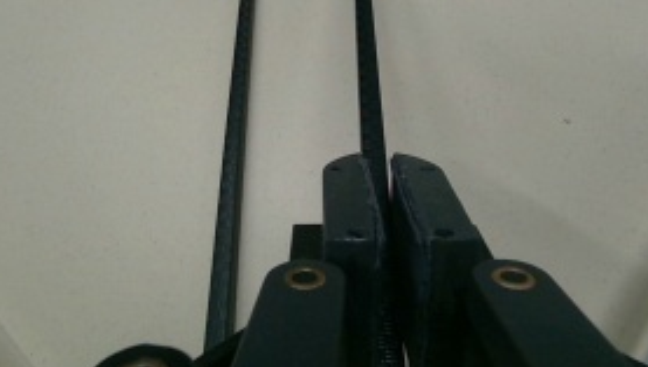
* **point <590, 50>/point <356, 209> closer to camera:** point <356, 209>
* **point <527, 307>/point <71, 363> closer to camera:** point <527, 307>
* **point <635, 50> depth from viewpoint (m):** 0.152
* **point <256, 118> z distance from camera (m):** 0.163
